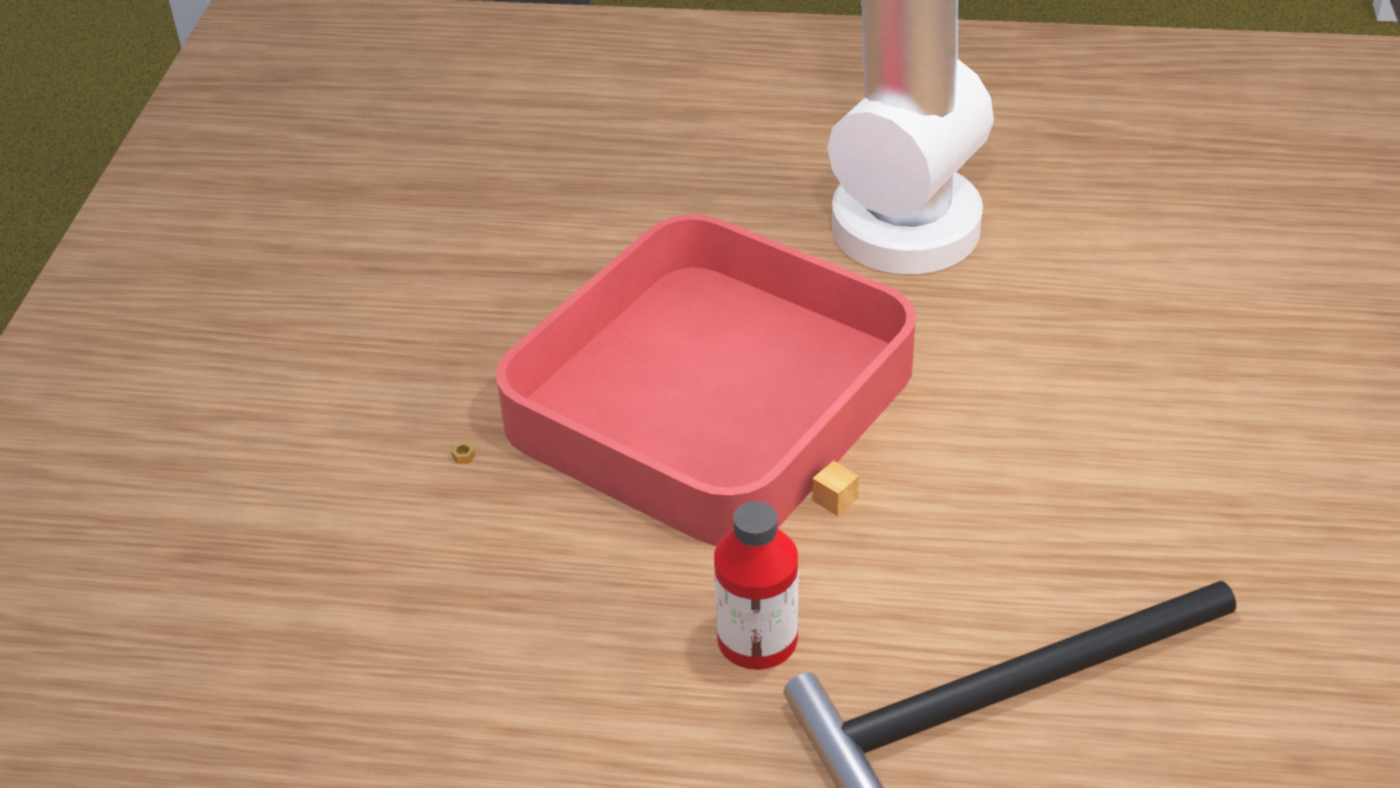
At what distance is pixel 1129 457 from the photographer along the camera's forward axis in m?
1.437

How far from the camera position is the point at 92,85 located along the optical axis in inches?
134.93

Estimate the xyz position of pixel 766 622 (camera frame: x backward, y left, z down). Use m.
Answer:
(-1.258, -0.046, 0.159)

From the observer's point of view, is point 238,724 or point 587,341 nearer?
point 238,724

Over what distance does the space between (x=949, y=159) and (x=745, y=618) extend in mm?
497

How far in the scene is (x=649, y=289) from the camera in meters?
1.607

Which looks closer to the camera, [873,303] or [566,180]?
[873,303]

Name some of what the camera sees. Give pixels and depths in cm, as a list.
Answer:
- nut [463, 449]: 146.3 cm
- bin [707, 374]: 152.1 cm

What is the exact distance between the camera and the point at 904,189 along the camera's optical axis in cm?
155.5

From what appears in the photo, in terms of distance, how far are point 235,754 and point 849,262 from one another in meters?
0.698

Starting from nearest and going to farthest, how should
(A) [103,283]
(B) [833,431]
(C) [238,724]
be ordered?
(C) [238,724] → (B) [833,431] → (A) [103,283]

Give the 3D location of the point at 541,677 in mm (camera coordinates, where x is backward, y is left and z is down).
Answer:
(-1293, 113, 203)

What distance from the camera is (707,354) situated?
1540 millimetres

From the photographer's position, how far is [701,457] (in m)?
1.448

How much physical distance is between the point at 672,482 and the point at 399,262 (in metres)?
0.429

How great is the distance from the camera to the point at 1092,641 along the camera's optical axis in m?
1.269

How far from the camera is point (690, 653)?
1.305 m

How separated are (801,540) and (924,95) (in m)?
0.403
